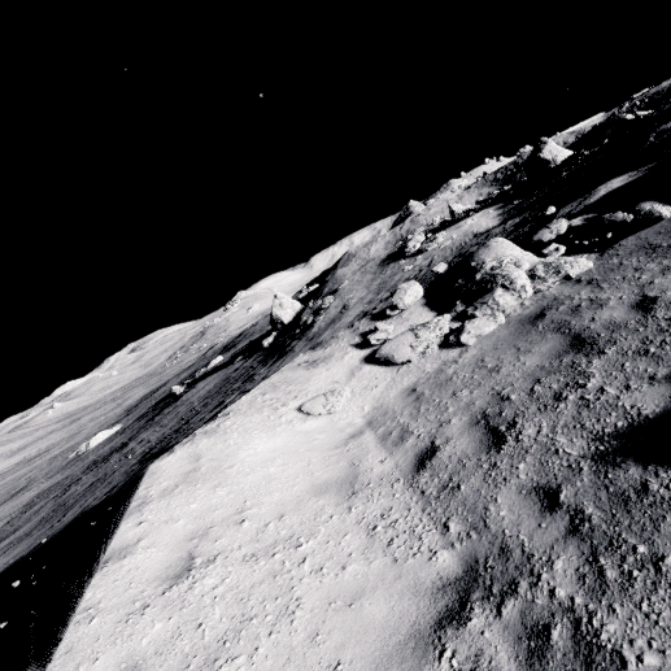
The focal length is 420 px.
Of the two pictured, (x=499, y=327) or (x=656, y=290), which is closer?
(x=656, y=290)

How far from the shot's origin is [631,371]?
5.04m

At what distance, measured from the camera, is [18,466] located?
7791 centimetres

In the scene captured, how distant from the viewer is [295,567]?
15.3ft

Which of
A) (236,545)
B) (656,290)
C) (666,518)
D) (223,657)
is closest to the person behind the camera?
(666,518)

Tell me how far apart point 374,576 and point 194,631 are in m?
1.82

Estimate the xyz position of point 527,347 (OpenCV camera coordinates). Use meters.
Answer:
(3.35, 0.20, 7.10)

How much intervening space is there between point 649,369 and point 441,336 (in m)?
4.65

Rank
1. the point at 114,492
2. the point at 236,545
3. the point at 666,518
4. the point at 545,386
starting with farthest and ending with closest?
the point at 114,492 → the point at 545,386 → the point at 236,545 → the point at 666,518

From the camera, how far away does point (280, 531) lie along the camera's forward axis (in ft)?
17.7

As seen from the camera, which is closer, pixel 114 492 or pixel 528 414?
pixel 528 414

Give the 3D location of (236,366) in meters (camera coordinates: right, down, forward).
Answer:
(-9.87, 3.09, 42.57)

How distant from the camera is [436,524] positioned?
4.68 m

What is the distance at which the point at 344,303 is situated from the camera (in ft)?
110

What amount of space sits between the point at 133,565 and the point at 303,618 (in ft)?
8.29

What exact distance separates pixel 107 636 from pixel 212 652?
1.22 meters

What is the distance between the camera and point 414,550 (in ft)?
14.4

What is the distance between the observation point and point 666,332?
531 centimetres

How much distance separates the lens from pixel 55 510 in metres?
32.7

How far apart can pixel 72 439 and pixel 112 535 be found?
90.2 meters

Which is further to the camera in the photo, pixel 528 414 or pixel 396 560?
pixel 528 414

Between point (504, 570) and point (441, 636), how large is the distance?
31.7 inches

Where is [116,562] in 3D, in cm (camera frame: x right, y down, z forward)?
(-271, 281, 538)
